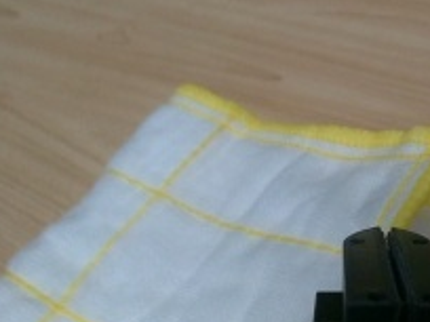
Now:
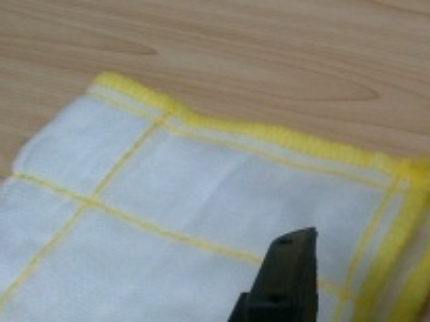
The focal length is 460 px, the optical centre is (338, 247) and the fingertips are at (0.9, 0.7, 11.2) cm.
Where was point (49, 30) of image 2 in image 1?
[178, 51]
